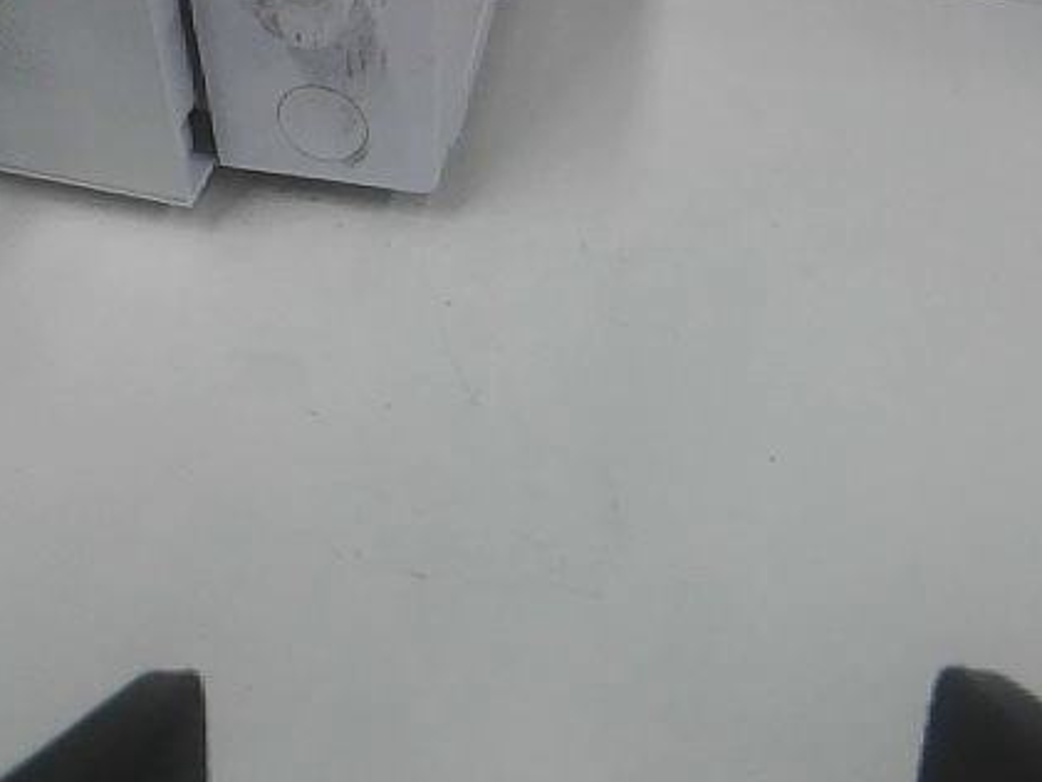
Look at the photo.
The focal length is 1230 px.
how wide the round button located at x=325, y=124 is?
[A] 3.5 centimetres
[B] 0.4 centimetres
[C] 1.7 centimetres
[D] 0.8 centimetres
A

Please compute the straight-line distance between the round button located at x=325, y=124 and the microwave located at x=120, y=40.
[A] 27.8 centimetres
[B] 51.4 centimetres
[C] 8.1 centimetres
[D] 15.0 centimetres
C

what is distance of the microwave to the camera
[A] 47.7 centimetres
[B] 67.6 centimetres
A

